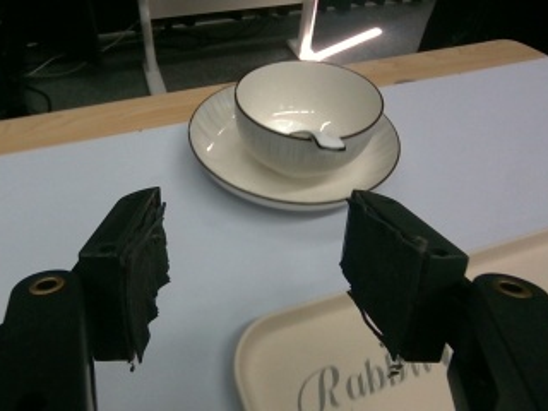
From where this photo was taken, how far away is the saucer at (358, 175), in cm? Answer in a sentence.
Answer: Measured from the camera, the saucer at (358, 175) is 31.0 cm away.
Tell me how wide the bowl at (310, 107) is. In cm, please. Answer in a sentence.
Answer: Width-wise, the bowl at (310, 107) comes in at 10.8 cm.
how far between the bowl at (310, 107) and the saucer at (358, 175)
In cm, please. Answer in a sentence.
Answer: Measured in 3D, the distance from the bowl at (310, 107) to the saucer at (358, 175) is 7.6 cm.
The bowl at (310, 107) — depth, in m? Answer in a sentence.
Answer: The bowl at (310, 107) is at a depth of 0.335 m.
